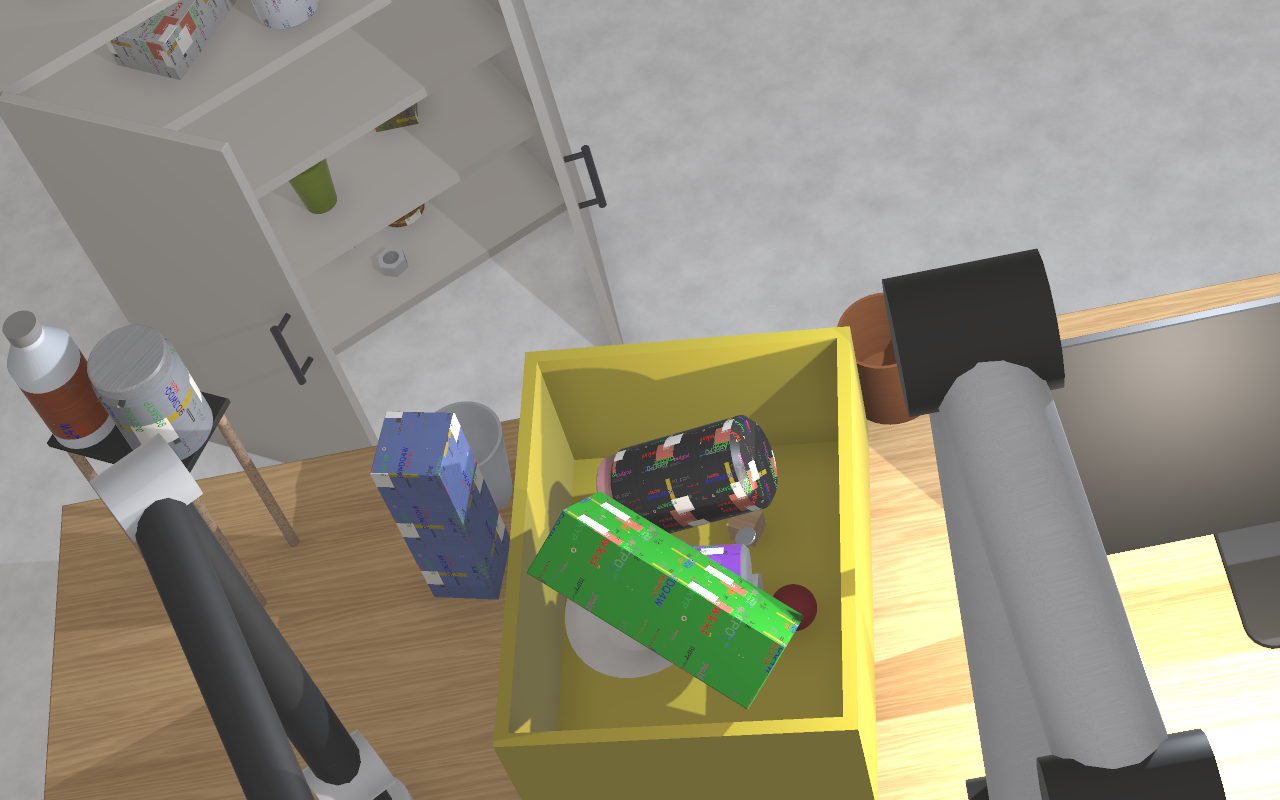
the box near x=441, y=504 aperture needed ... 0.09 m
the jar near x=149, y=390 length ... 0.13 m
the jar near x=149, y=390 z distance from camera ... 1.87 m
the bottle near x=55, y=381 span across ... 0.06 m
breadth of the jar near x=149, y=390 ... 0.08 m
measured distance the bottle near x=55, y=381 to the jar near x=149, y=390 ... 0.09 m
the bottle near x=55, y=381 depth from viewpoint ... 1.90 m
